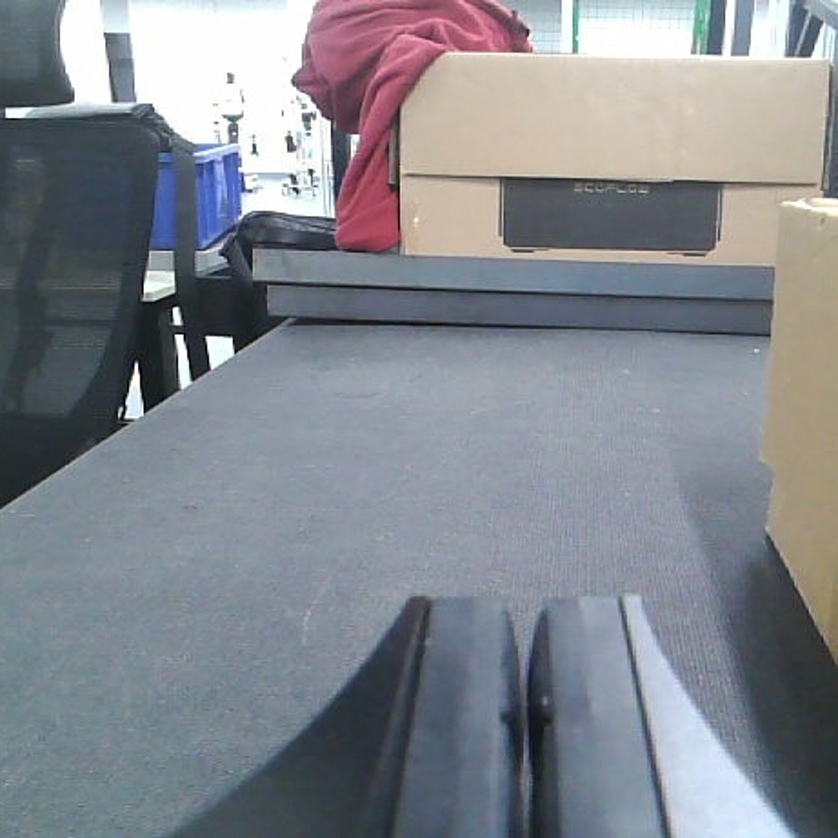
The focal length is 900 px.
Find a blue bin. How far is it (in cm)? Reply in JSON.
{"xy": [215, 162], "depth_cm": 152.8}
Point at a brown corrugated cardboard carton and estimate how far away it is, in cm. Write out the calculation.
Location: (535, 155)
Endpoints: (400, 151), (823, 163)
Apparent span = √((823 − 400)² + (163 − 151)²) = 423 px
Physical span ≈ 45.1 cm
Depth = focal length × physical span ÷ apparent span = 900 × 45.1 ÷ 423 = 96.0 cm
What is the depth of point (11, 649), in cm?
39.4
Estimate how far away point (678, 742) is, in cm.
7.8
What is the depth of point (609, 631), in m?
0.096
